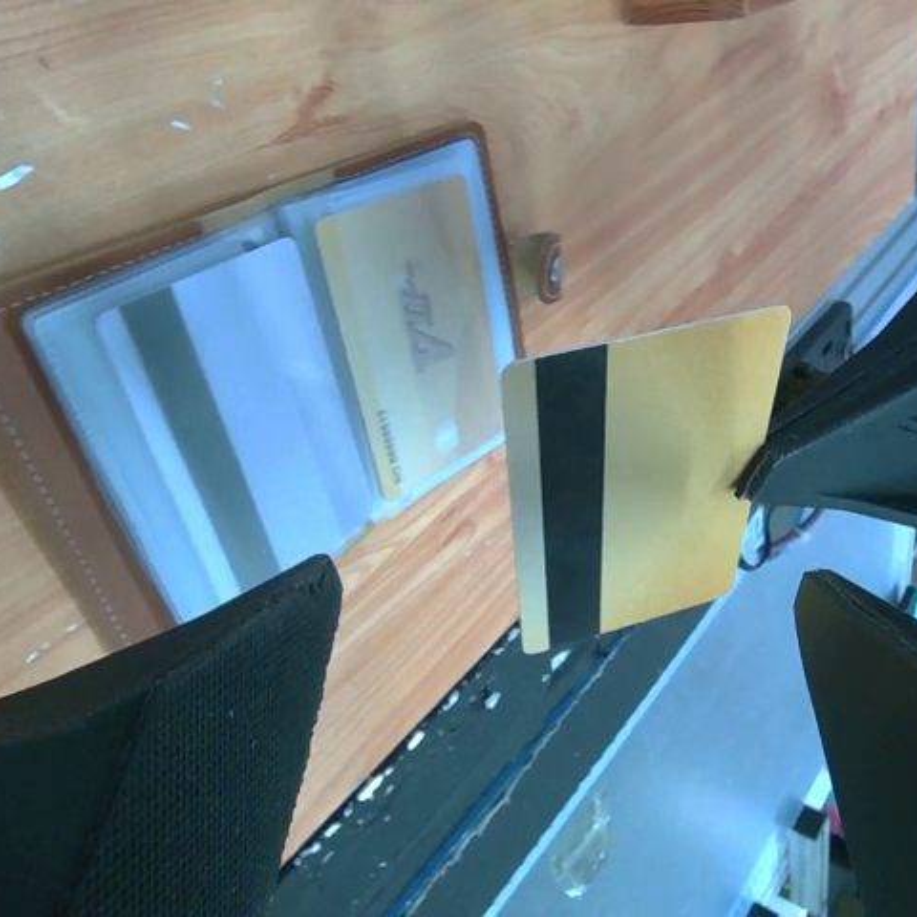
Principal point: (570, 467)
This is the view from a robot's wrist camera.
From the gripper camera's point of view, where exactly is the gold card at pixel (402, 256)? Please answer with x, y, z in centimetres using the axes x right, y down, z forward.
(-4.7, -5.9, 22.9)
